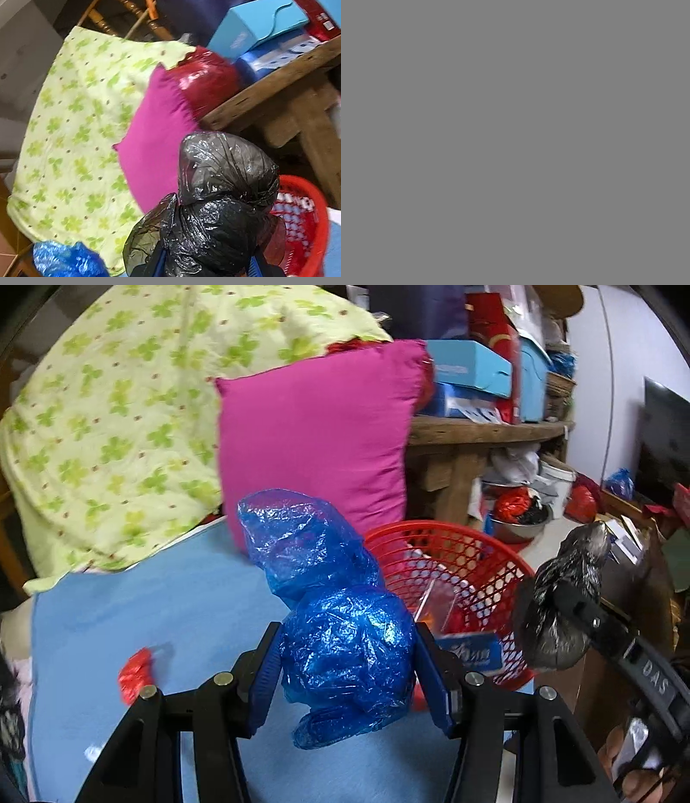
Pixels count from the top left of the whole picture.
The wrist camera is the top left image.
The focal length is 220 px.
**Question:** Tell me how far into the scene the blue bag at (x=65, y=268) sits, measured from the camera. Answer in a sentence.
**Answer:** The blue bag at (x=65, y=268) is at a depth of 17.3 cm.

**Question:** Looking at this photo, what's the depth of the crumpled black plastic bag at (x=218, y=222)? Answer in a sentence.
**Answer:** The distance from the camera to the crumpled black plastic bag at (x=218, y=222) is 9.0 cm.

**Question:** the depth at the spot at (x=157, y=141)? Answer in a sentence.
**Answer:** The spot at (x=157, y=141) lies at roughly 40.2 cm from the camera.

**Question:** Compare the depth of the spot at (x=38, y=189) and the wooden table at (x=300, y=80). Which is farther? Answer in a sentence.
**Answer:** In this photo, of the spot at (x=38, y=189) and the wooden table at (x=300, y=80), the more distant one is the spot at (x=38, y=189).

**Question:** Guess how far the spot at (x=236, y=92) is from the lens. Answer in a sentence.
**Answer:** The distance from the camera to the spot at (x=236, y=92) is 49.6 cm.

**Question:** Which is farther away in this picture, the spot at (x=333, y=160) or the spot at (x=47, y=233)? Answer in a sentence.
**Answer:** Between the spot at (x=47, y=233) and the spot at (x=333, y=160), the one that lies farther from the camera is the spot at (x=47, y=233).

